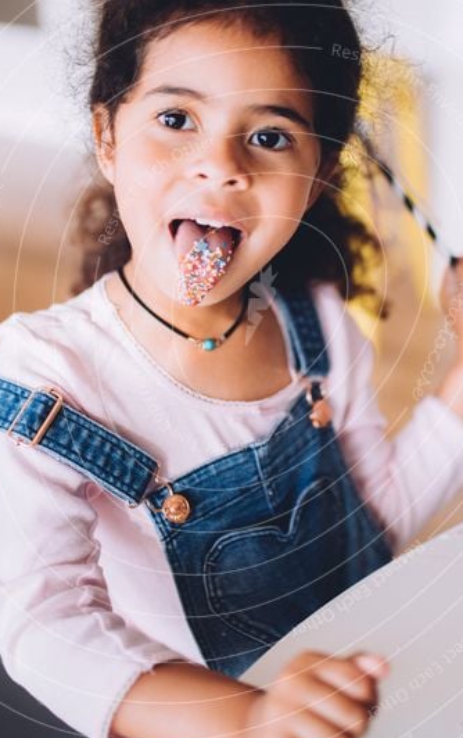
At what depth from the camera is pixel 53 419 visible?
18.9 inches

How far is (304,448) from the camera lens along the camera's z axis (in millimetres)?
551

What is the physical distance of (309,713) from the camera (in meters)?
0.46

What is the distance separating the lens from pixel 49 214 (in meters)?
0.52

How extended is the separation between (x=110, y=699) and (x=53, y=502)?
0.09m

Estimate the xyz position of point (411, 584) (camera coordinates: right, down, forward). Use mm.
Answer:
(90, 108, 551)

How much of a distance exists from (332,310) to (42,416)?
17 centimetres

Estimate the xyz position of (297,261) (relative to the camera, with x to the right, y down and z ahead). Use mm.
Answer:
(33, -53, 540)

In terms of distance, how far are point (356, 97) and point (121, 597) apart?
0.84ft

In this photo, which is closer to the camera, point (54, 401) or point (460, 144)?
point (54, 401)

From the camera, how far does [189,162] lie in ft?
1.52

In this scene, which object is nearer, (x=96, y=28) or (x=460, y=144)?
(x=96, y=28)

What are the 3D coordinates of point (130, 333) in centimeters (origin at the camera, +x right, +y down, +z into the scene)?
(-5, -2, 51)

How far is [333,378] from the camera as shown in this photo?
56 cm

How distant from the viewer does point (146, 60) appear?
1.52 feet

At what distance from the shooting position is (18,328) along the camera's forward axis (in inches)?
19.4

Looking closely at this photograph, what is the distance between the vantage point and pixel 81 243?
515mm

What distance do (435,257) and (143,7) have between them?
0.68 feet

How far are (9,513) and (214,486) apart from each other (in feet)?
0.31

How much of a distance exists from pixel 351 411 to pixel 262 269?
10cm
